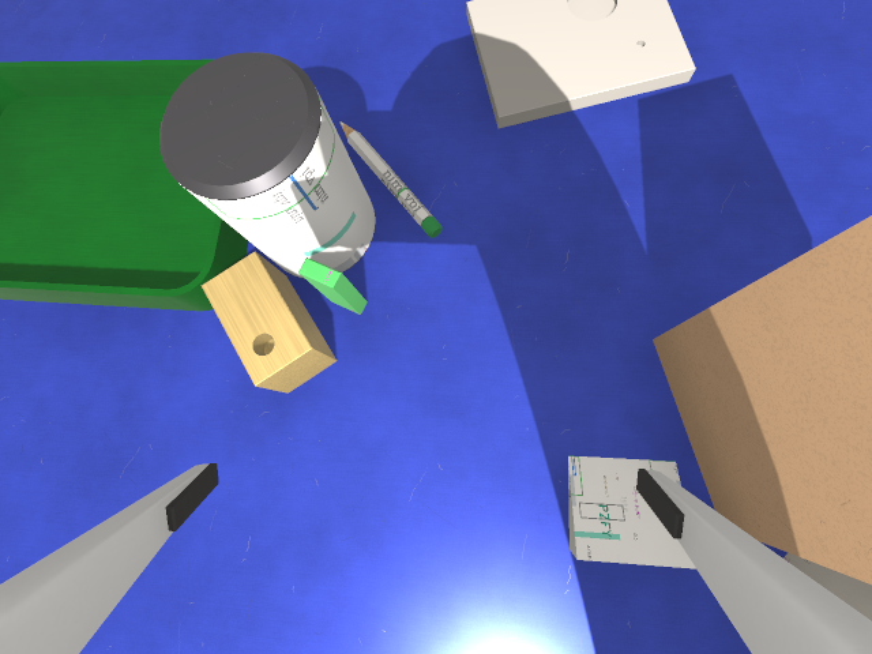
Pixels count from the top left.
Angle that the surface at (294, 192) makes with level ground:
90 deg
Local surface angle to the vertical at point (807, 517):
0 deg
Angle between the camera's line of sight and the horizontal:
75 deg
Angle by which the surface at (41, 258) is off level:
0 deg
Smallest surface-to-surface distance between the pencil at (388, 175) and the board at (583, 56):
3 inches
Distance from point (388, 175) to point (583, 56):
6 inches
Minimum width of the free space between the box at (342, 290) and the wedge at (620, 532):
6 inches
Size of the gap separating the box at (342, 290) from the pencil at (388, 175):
2 inches
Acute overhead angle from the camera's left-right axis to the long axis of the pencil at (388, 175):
52 deg
